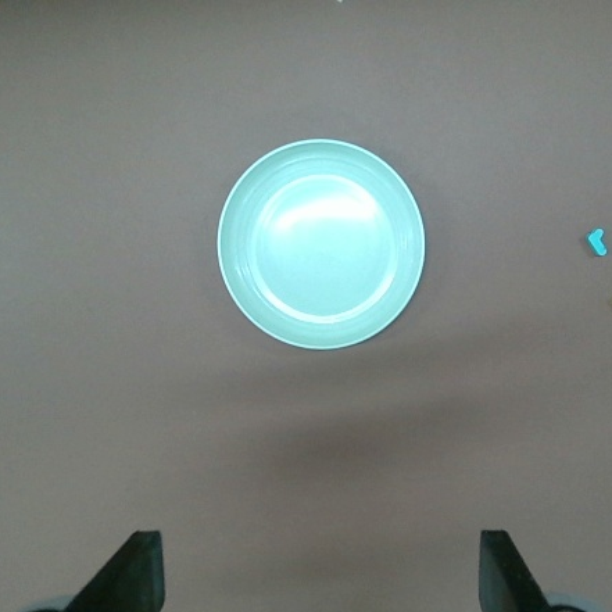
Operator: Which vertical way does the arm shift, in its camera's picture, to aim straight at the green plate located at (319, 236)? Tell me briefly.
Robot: Up from the camera's view.
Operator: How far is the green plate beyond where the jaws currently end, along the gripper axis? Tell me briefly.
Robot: Around 37.6 cm to go.
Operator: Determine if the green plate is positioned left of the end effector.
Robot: yes
